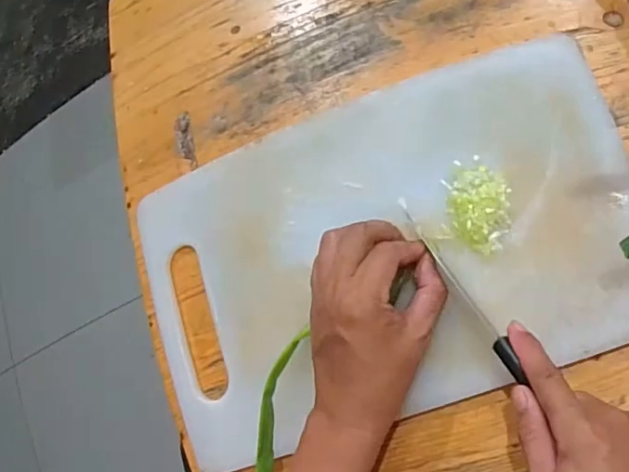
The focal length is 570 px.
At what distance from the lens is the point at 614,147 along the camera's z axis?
1.233 ft

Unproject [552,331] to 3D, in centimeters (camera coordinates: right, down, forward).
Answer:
(16.5, 6.5, 36.8)

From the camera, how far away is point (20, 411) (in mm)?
1295

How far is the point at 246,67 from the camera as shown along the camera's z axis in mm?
512

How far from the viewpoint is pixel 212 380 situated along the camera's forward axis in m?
0.455

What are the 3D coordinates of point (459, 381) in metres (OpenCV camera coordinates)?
(0.101, 0.102, 0.382)

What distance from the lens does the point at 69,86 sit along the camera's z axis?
1.488 metres

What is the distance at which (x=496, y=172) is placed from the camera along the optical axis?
400mm

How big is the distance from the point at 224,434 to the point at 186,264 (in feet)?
0.471

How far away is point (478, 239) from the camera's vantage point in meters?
0.394

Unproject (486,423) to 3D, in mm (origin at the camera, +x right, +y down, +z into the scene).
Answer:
(121, 134, 380)

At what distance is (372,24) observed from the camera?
1.574ft

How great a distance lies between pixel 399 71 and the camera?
46.0cm
